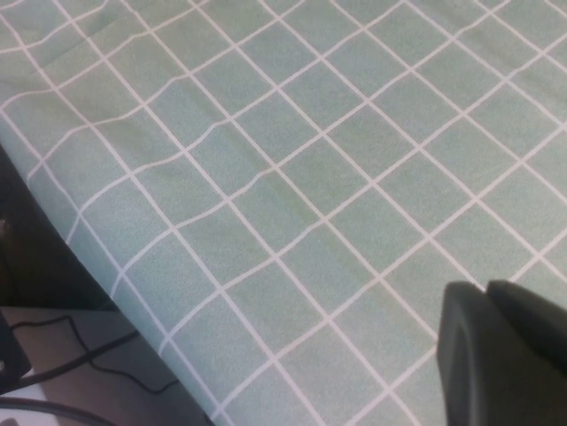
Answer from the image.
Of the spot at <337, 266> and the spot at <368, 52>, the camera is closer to the spot at <337, 266>.
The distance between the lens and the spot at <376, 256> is 240mm.
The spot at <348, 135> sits 265mm from the camera.
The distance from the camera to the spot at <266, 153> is 260mm.
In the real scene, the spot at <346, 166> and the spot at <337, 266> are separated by 52mm, point to point.
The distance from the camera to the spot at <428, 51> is 285mm.
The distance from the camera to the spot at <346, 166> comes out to 258mm.
